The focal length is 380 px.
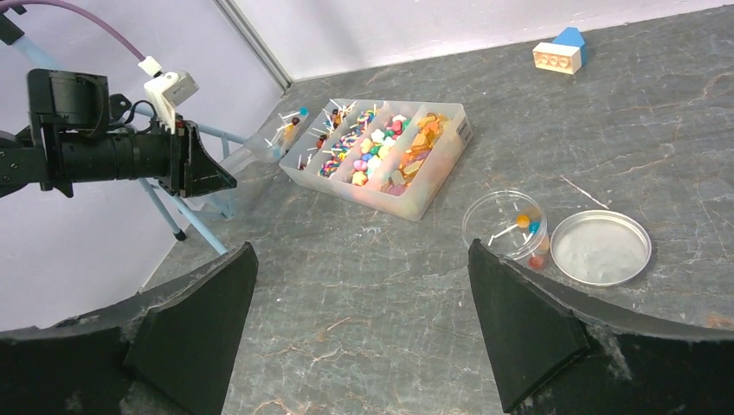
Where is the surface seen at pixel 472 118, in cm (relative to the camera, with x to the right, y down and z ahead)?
(16.5, -14.0, 57.8)

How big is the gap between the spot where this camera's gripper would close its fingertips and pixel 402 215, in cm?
37.1

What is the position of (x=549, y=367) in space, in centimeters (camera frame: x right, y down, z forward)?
(4.2, 3.6, 8.4)

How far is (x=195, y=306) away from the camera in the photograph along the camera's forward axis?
9.6 centimetres

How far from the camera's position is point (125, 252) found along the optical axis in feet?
2.580

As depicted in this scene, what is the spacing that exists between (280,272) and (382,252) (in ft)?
0.572

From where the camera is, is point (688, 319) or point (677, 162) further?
point (677, 162)

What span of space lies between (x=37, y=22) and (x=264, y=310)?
0.638 meters

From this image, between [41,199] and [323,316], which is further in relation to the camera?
[41,199]

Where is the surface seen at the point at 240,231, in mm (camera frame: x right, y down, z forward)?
(-233, 42, 697)

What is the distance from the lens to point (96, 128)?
40.5 cm

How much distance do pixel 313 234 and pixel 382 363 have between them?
0.800ft

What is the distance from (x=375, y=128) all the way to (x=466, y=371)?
0.386 m

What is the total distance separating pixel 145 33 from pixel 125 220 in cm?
39.4

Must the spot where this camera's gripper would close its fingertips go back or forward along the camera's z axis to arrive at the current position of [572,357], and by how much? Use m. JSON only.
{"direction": "back", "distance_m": 0.075}

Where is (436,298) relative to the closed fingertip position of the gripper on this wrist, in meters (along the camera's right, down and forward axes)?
(0.083, 0.086, 0.277)

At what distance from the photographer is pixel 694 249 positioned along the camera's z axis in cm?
33.4

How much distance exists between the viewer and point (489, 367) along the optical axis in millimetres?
356

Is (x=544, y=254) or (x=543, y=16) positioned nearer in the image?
(x=544, y=254)

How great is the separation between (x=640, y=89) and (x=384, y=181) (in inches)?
13.53

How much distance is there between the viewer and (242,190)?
78.0cm

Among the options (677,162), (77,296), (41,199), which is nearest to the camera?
(677,162)

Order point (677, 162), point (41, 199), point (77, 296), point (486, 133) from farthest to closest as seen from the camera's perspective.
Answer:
1. point (77, 296)
2. point (41, 199)
3. point (486, 133)
4. point (677, 162)

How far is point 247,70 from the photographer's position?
0.965 metres

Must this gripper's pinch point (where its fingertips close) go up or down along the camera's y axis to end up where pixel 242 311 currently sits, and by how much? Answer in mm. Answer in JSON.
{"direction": "down", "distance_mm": 20}

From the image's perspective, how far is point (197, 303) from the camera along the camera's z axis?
0.097 meters

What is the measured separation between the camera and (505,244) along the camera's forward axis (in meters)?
0.424
